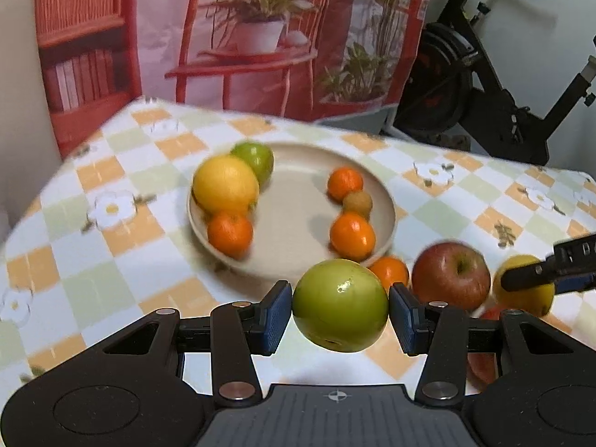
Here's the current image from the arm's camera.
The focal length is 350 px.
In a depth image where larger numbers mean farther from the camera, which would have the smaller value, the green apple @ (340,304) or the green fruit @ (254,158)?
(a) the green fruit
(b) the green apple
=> (b) the green apple
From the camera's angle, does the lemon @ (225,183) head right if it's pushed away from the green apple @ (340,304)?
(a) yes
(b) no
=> (b) no
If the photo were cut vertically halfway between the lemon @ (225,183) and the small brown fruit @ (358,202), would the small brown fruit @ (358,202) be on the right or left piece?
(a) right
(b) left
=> (a) right
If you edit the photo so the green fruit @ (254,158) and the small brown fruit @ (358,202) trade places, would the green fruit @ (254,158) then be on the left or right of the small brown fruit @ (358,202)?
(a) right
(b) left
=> (a) right
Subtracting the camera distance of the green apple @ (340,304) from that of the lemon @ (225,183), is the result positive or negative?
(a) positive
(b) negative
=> (a) positive
